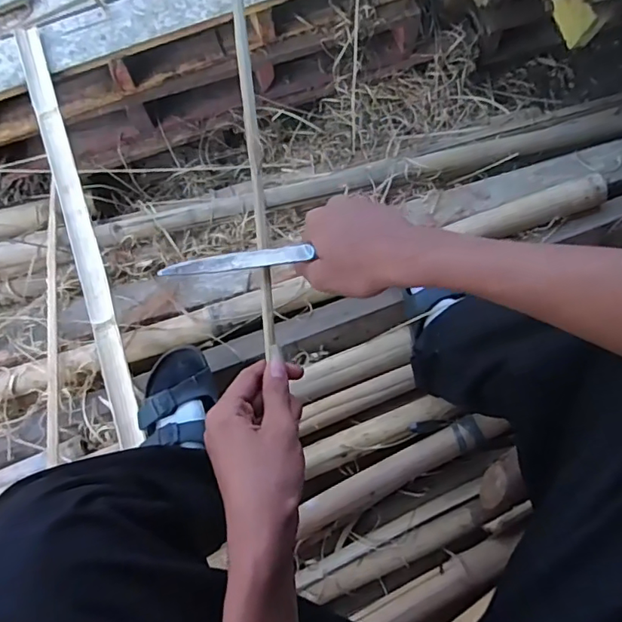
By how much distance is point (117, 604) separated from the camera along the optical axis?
32.1cm

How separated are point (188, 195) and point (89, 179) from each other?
213 millimetres

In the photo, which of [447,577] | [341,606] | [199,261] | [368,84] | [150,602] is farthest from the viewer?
[368,84]

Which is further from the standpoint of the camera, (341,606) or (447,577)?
(341,606)

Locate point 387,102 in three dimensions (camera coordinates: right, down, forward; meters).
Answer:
(0.174, -0.474, 1.165)

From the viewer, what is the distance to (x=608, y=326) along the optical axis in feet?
1.07

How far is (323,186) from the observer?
947 millimetres

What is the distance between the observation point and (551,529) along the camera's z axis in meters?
0.41

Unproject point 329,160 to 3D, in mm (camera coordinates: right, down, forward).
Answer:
(39, -329, 1125)

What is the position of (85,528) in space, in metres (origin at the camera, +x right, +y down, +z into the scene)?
(-0.134, 0.128, 0.316)

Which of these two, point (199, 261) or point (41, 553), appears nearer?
point (41, 553)

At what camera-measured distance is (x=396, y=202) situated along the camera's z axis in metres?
0.94

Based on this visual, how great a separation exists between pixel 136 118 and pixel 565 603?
107.5 cm

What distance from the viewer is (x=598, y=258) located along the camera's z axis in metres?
0.33

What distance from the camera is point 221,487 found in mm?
355

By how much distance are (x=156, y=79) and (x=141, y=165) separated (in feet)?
0.83

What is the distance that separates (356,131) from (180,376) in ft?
2.27

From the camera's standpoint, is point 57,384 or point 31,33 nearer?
point 57,384

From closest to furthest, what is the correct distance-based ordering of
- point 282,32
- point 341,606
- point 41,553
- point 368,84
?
point 41,553, point 341,606, point 282,32, point 368,84

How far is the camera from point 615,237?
83.1cm

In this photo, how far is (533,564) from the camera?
0.41 m

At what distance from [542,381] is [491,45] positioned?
1.03 metres

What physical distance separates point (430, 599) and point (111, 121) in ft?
3.55
